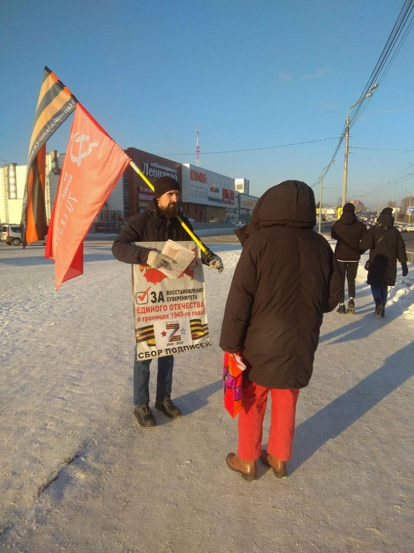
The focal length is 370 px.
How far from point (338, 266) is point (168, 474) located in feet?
5.92

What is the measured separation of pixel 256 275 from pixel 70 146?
2.25 meters

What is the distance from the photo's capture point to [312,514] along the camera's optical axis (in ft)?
7.13

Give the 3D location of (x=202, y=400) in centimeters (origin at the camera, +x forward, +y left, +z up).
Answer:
(354, 4, -119)

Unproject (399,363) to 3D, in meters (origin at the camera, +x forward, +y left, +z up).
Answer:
(4.50, -2.35, -1.06)

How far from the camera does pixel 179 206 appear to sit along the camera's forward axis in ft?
11.1

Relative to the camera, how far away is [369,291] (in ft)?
29.8

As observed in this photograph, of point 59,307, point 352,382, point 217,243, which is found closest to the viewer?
point 352,382

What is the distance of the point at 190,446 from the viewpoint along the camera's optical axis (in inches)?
111

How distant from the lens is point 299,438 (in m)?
2.95

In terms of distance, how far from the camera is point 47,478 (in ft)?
7.96

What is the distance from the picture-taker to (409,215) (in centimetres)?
7800

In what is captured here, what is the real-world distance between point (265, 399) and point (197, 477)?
700mm

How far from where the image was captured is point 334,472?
100 inches

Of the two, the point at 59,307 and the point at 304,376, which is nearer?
the point at 304,376

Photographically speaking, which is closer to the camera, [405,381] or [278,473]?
[278,473]

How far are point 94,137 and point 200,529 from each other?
9.92ft

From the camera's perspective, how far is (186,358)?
15.1 ft

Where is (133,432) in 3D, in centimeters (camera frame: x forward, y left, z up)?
(299, 60, -126)

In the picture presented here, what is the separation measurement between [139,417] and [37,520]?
1.09 metres

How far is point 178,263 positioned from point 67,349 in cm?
263

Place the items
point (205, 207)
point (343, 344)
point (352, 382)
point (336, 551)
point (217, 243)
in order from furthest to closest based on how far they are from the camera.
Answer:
point (205, 207) > point (217, 243) > point (343, 344) > point (352, 382) > point (336, 551)

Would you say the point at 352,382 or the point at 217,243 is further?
the point at 217,243
